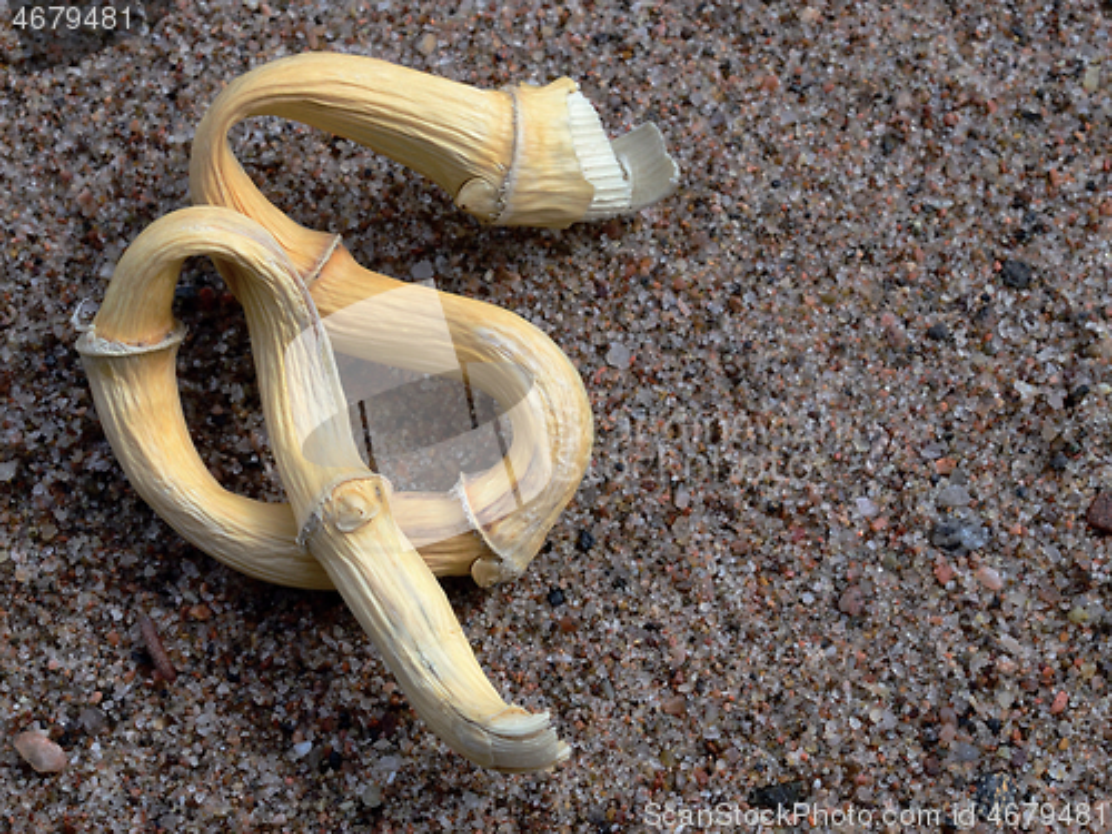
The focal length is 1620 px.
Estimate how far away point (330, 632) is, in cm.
18.8
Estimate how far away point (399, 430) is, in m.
0.192
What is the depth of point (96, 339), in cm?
17.6
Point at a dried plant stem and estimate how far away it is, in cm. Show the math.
Pixel: (305, 470)
Opposite edges: (127, 252), (519, 768)
Apparent size = √((519 − 127)² + (768 − 252)²) = 648 px
Actual size ≈ 7.0 cm
Distance = focal length × actual size / apparent size = 1620 × 7.0 / 648 = 17.5 cm
